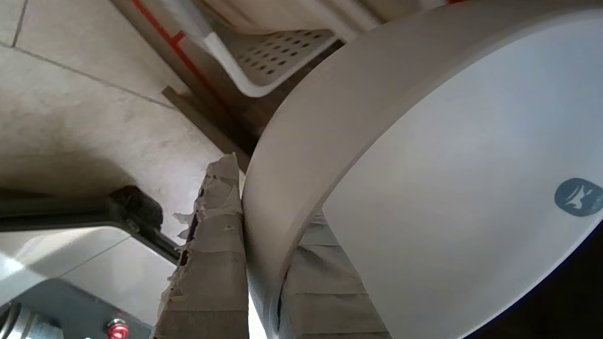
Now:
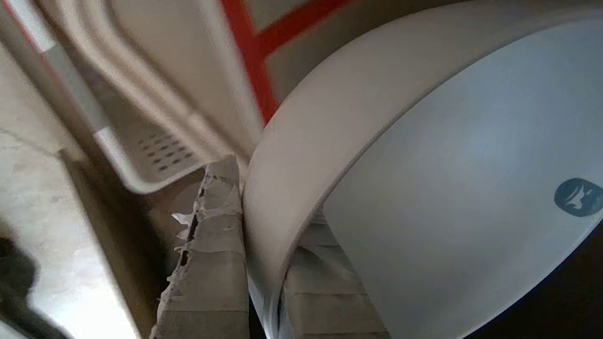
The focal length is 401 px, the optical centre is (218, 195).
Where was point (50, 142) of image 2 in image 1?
[151, 89]
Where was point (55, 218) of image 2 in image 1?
[166, 163]
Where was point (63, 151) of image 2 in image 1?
[166, 91]
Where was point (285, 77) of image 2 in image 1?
out of view
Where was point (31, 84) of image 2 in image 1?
[129, 25]
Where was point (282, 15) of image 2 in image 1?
out of view
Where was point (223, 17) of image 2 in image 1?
out of view
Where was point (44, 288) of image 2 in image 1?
[168, 232]
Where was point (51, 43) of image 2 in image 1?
out of view
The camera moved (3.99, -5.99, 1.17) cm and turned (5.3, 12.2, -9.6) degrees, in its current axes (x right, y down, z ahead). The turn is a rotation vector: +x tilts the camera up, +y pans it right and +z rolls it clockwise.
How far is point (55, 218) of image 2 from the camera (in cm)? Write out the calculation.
Match in image 1: (166, 163)
Lens distortion: small
Corrected for the turn = (166, 163) rotated by (-5.3, -12.2, 9.6) degrees = (79, 183)
Parallax in y = 183 - 218 = -35 px
Pixels from centre = 183 - 195 = -12 px
Depth = (focal length * move down - pixels from centre * move ahead) / parallax = (401 * (-5.99) - (-12) * 1.17) / (-35) = (-2401.99 - (-14.04)) / (-35) = -2387.95 / (-35) = 68.2 cm
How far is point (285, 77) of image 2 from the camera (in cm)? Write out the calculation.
Match in image 1: out of view, so can't triangulate
Depth ≈ 16.8 cm
